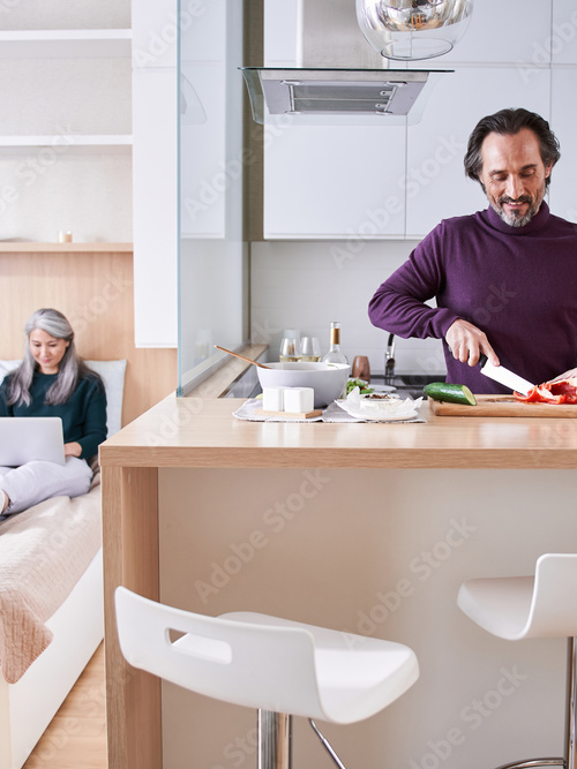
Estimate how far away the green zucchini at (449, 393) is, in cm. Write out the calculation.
Opposite edges: (423, 390), (474, 396)
True size ≈ 10.3 cm
Size in pixels = √((474 - 423)² + (396 - 390)²) = 51 px
Focal length ≈ 830 px
Distance from the camera = focal length × true size / size in pixels = 830 × 10.3 / 51 = 167.6 cm
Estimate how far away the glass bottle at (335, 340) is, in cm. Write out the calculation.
Opposite edges: (338, 322), (334, 363)
True size ≈ 15.6 cm
Size in pixels = √((338 - 334)² + (363 - 322)²) = 41 px
Distance from the camera = focal length × true size / size in pixels = 830 × 15.6 / 41 = 315.8 cm
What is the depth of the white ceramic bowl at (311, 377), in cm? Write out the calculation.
Opposite edges: (257, 370), (348, 376)
True size ≈ 18.3 cm
Size in pixels = √((348 - 257)² + (376 - 370)²) = 91 px
Distance from the camera = focal length × true size / size in pixels = 830 × 18.3 / 91 = 166.9 cm
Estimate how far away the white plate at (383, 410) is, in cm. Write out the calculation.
Opposite edges: (333, 403), (421, 403)
True size ≈ 16.5 cm
Size in pixels = 421 - 333 = 88 px
Distance from the camera = focal length × true size / size in pixels = 830 × 16.5 / 88 = 155.6 cm
